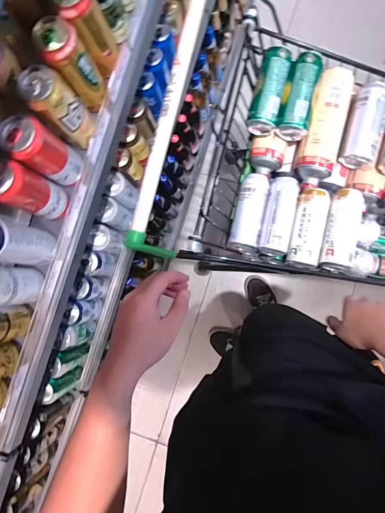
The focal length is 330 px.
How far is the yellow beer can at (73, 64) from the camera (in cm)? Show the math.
Edge pixels: (39, 19), (100, 107)
Physical size: about 17.9 cm
Size in pixels = sqrt((100 - 39)^2 + (107 - 19)^2) = 107 px
Depth = focal length * physical size / size in pixels = 330 * 17.9 / 107 = 55.2 cm
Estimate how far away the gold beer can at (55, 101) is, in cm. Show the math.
Edge pixels: (23, 70), (90, 138)
Physical size: about 16.0 cm
Size in pixels = sqrt((90 - 23)^2 + (138 - 70)^2) = 95 px
Depth = focal length * physical size / size in pixels = 330 * 16.0 / 95 = 55.6 cm
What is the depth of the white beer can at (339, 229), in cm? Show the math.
Edge pixels: (351, 188), (334, 270)
Physical size: about 17.8 cm
Size in pixels = sqrt((351 - 334)^2 + (270 - 188)^2) = 84 px
Depth = focal length * physical size / size in pixels = 330 * 17.8 / 84 = 69.9 cm
